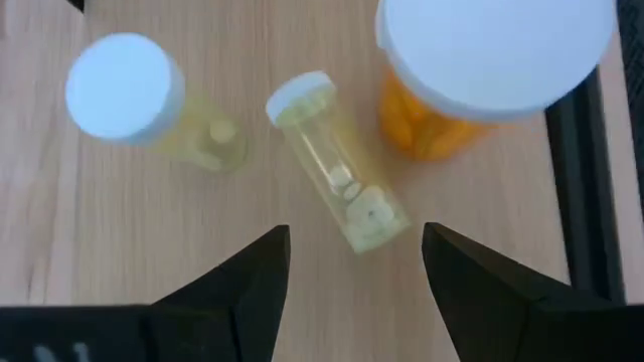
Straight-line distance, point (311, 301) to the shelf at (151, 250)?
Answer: 94 mm
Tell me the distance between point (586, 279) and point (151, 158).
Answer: 231 mm
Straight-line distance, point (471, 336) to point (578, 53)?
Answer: 66 mm
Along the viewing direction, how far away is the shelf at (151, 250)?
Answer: 182 mm
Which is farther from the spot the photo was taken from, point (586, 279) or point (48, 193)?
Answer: Point (48, 193)
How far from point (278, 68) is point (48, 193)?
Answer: 155 mm
